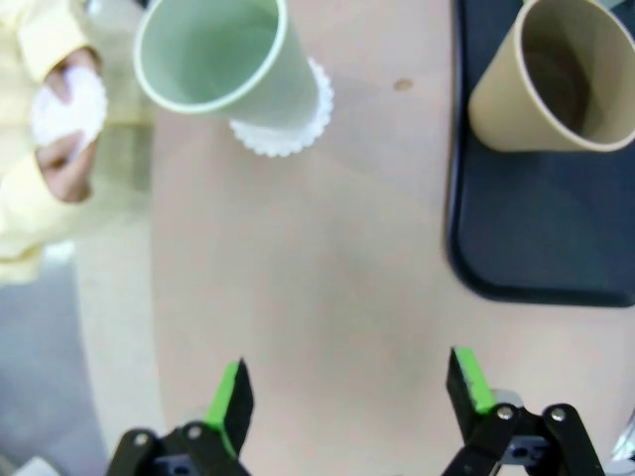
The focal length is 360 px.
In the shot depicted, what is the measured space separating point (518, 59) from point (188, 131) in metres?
0.292

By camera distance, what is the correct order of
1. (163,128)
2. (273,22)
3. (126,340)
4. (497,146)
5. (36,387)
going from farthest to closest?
(36,387), (126,340), (163,128), (497,146), (273,22)

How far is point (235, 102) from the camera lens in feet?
0.520

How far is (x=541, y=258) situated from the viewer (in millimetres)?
287

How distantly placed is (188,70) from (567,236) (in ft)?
1.114

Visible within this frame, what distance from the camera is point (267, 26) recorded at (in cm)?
21.5

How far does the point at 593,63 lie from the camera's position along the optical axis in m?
0.166

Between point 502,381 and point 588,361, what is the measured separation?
0.108 metres

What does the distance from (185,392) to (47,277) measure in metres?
1.660

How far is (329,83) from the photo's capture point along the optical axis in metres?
0.297

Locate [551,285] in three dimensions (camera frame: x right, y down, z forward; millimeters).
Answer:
(220, 38, 288)

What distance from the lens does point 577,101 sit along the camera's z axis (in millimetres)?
248

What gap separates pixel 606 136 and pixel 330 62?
0.231 m

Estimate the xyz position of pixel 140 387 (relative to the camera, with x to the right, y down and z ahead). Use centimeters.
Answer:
(-84.4, 68.5, 149.7)

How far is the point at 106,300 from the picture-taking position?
1.449 m

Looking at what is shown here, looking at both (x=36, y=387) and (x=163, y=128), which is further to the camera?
(x=36, y=387)

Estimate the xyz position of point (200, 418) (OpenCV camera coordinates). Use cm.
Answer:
(-3.3, 5.0, 9.2)

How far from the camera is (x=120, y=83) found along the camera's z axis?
0.466 m

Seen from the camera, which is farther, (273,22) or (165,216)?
(165,216)

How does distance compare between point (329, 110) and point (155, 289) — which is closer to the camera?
point (329, 110)

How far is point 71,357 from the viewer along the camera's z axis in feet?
5.055

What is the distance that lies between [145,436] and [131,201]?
553 mm

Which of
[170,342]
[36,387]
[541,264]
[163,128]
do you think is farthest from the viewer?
[36,387]
